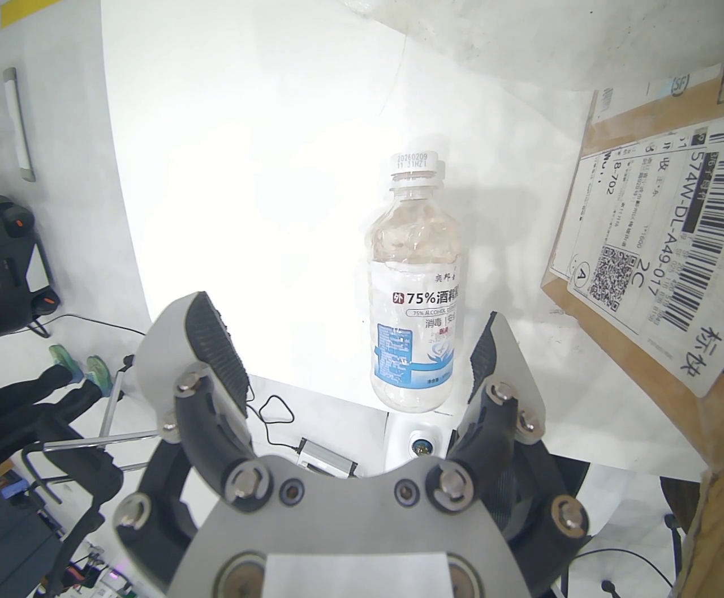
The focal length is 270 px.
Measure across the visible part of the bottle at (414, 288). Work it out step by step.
Physical size ~ 16.7 cm
Edges: (410, 153), (418, 412)
Size in the image = sqrt((418 - 410)**2 + (412 - 153)**2) = 259 px
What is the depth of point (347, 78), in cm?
18.5
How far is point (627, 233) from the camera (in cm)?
11.5
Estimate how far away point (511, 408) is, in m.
0.081
